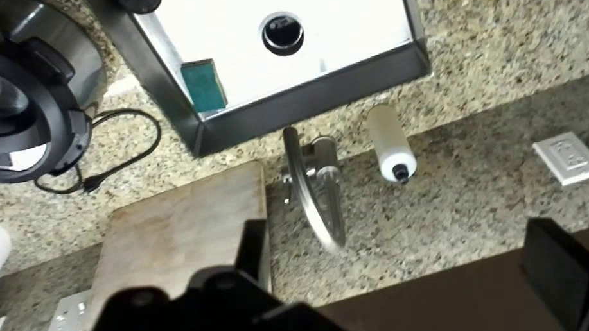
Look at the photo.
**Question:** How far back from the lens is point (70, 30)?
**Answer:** ~30.3 in.

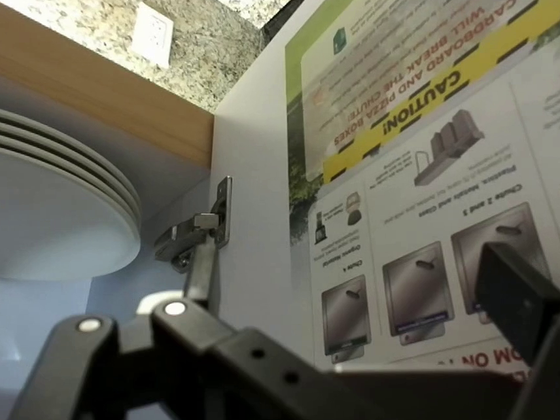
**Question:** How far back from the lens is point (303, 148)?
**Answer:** ~12.9 in.

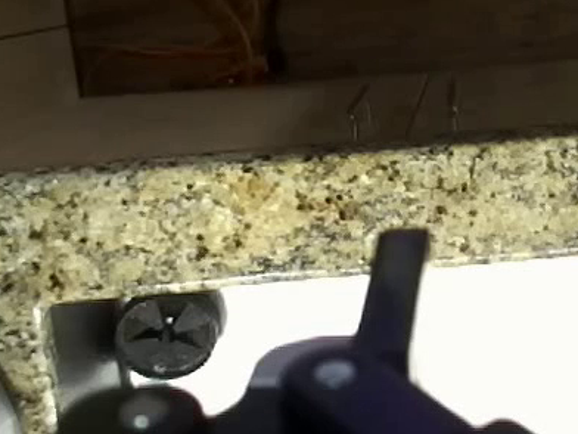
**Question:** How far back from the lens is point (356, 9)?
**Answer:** ~64.2 in.

